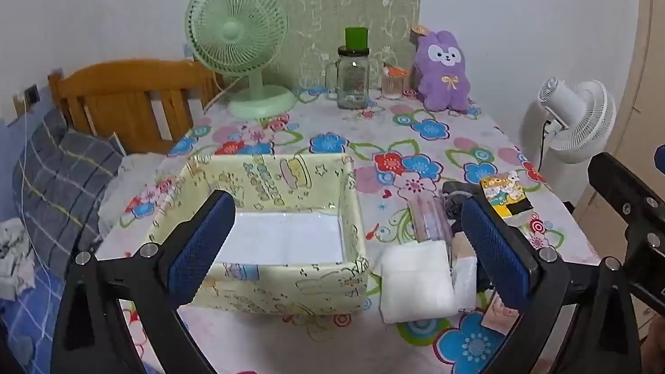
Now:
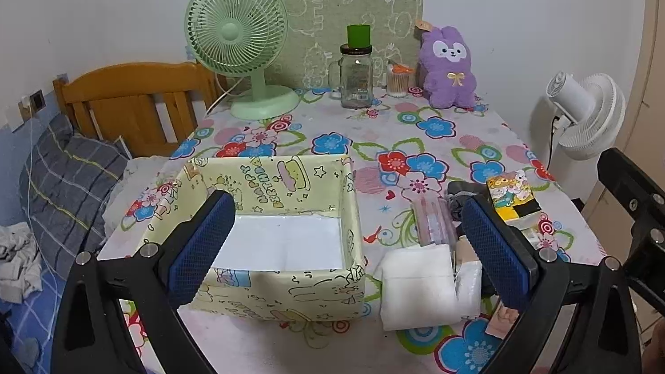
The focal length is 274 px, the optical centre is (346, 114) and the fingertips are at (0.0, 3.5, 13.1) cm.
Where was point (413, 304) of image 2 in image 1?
[411, 298]
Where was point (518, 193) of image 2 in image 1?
[510, 192]
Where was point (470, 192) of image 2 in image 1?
[465, 191]
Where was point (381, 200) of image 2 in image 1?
[378, 199]
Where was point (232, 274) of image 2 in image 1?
[240, 268]
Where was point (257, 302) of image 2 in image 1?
[263, 296]
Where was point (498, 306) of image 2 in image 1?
[493, 299]
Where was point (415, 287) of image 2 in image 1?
[413, 281]
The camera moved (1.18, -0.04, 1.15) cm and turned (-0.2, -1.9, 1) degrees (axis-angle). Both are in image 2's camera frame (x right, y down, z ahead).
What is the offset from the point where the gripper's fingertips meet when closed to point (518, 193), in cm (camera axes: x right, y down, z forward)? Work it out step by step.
In image 1: (510, 192)
Lens distortion: too large to triangulate
Depth by eye ~ 25.4 cm
Right of the camera ~ 19.2 cm
Down from the camera ~ 8.8 cm
From the fingertips = (right, down, depth) - fingertips = (19.2, 8.8, 25.4) - (0.0, 3.5, 13.1) = (19.2, 5.3, 12.3) cm
Between the fingers? no
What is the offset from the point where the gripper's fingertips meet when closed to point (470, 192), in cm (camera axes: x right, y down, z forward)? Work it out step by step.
In image 1: (465, 191)
Lens distortion: too large to triangulate
Depth by eye ~ 31.7 cm
Right of the camera ~ 16.0 cm
Down from the camera ~ 10.0 cm
From the fingertips = (right, down, depth) - fingertips = (16.0, 10.0, 31.7) - (0.0, 3.5, 13.1) = (16.0, 6.5, 18.6) cm
Between the fingers? no
